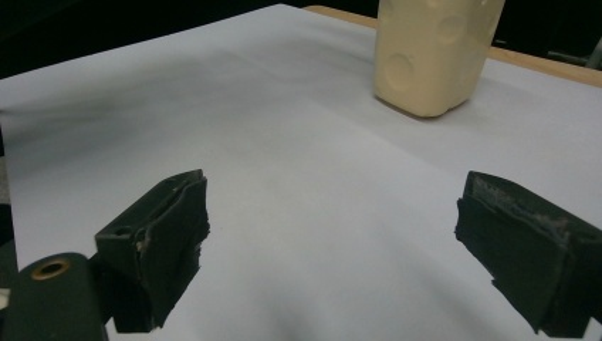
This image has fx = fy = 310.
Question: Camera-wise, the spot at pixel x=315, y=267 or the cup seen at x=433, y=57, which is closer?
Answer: the spot at pixel x=315, y=267

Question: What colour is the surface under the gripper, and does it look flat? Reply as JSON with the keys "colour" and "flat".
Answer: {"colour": "white", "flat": true}

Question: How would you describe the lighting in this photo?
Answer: Dim, with soft shadows

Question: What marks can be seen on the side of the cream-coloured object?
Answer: It has round, shallow dimple-like marks on its side.

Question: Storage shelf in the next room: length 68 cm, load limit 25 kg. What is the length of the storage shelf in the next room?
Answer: The storage shelf is 68 cm long.

